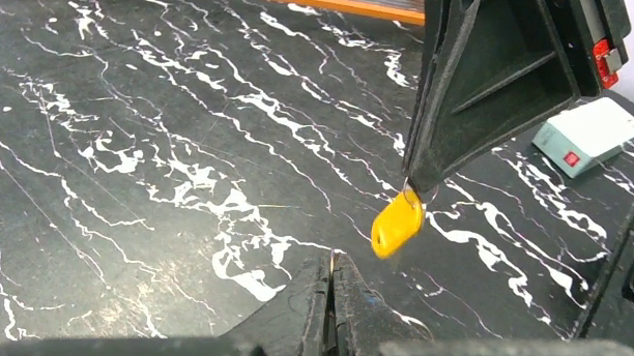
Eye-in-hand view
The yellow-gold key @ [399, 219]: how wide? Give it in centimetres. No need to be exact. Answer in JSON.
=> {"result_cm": 2}
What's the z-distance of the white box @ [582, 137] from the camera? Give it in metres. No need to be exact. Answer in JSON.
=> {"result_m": 0.43}
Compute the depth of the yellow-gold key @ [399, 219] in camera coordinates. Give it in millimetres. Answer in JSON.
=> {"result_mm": 220}
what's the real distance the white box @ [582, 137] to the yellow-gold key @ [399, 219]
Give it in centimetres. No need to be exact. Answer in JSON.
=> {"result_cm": 30}
